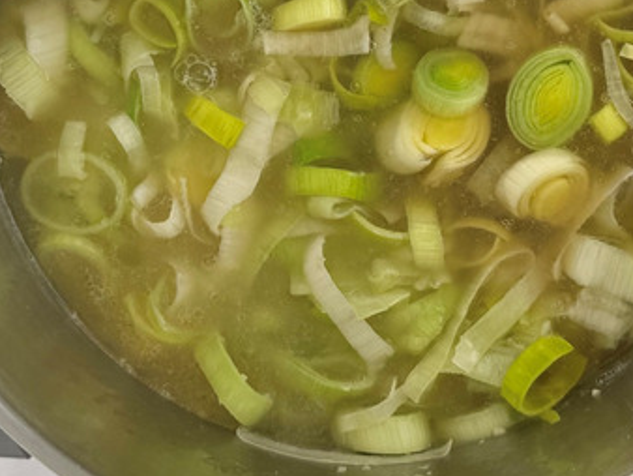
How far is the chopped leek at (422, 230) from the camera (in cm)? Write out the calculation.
Edge pixels: (417, 197), (432, 271)
Actual span ≈ 2.3 cm
Span in pixels = √((432 - 417)² + (271 - 197)²) = 76 px
Focal length ≈ 1160 px
Distance from the camera = focal length · actual span / span in pixels = 1160 · 2.3 / 76 = 35.1 cm
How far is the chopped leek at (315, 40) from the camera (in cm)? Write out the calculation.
Edge pixels: (262, 51), (371, 35)
Actual span ≈ 3.4 cm
Span in pixels = √((371 - 262)² + (51 - 35)²) = 110 px
Distance from the camera = focal length · actual span / span in pixels = 1160 · 3.4 / 110 = 35.9 cm
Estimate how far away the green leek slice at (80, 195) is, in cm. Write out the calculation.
Edge pixels: (18, 192), (127, 192)
Actual span ≈ 3.5 cm
Span in pixels = 127 - 18 = 109 px
Distance from the camera = focal length · actual span / span in pixels = 1160 · 3.5 / 109 = 37.2 cm
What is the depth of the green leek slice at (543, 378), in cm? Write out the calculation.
Edge pixels: (565, 338), (519, 413)
Actual span ≈ 2.8 cm
Span in pixels = √((565 - 519)² + (413 - 338)²) = 88 px
Distance from the camera = focal length · actual span / span in pixels = 1160 · 2.8 / 88 = 36.9 cm
